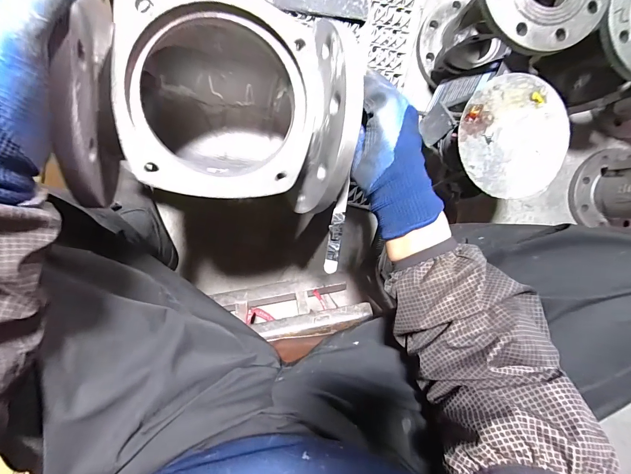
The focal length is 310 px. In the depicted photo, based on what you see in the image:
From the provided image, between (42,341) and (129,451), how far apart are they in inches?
4.73

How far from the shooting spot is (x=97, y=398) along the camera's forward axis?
0.25 metres

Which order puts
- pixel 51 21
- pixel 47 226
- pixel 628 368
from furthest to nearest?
pixel 628 368
pixel 47 226
pixel 51 21

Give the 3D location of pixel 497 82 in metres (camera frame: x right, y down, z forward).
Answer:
(0.249, -0.212, 0.431)

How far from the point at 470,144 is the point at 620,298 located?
253 millimetres

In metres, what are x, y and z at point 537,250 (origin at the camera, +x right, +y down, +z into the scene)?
(0.221, 0.013, 0.314)

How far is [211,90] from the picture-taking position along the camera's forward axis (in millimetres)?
344

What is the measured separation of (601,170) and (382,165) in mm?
704

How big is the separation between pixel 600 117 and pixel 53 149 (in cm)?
95.5

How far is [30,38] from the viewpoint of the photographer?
0.515 ft

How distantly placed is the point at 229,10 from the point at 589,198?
0.83 m

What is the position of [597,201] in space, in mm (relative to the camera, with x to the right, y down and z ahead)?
(628, -79, 700)

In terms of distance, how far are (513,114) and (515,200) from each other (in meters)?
0.35

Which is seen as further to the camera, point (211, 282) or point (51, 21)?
point (211, 282)

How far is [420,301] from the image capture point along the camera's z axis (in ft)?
0.87

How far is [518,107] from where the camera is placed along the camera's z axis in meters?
0.43

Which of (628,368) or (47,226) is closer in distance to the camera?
(47,226)

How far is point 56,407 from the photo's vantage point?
0.23m

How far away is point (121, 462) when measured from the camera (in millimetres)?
259

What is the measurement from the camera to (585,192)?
2.322 feet

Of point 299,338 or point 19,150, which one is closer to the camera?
point 19,150

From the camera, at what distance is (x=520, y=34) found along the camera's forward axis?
1.481 ft

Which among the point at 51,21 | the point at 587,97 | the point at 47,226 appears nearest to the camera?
the point at 51,21
